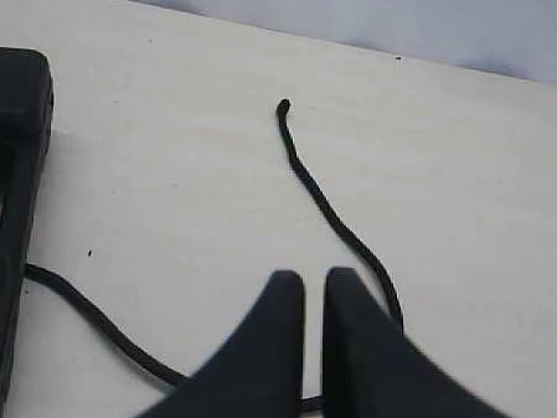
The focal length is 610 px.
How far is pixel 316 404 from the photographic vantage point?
0.313m

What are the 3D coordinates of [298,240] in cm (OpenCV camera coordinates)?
(1.3, 2.1, 41.2)

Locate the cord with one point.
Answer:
(315, 196)

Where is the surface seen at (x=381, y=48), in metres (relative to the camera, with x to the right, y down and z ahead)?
(0.122, -0.190, 0.714)

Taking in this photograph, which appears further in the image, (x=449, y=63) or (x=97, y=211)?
(x=449, y=63)

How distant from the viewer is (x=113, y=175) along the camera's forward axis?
424mm

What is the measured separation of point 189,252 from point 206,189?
0.066 meters

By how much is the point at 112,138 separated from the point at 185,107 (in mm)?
80

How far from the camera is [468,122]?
0.603m

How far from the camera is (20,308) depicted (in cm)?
32.8

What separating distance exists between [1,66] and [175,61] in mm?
210

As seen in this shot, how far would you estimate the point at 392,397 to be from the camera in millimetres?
74

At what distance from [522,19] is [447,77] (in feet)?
0.364

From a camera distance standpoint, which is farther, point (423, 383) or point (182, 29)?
point (182, 29)

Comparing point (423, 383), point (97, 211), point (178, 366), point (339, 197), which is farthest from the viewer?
point (339, 197)

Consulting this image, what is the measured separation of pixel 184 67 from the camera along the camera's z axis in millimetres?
570

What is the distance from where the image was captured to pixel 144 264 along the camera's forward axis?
1.205 ft

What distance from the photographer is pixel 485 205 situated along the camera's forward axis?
49.1 cm
